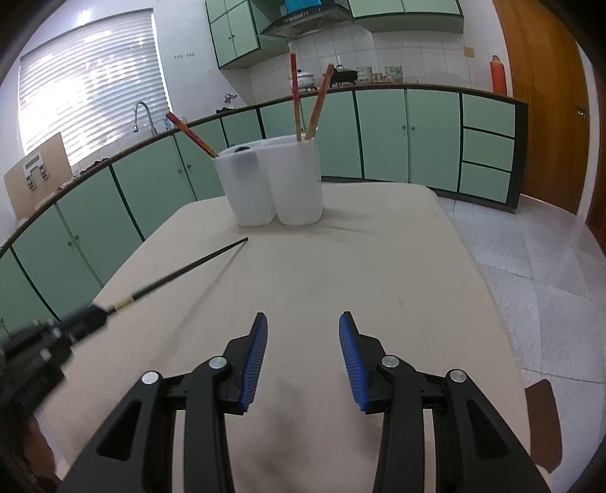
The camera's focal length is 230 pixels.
farther object (the point at <384, 257> | the point at <167, 339>)	The point at <384, 257>
depth diff the point at <451, 170> - the point at <482, 125>	32 centimeters
the point at <378, 184> or the point at <247, 91> nearer camera	The point at <378, 184>
the point at <280, 107> camera depth	168 centimeters
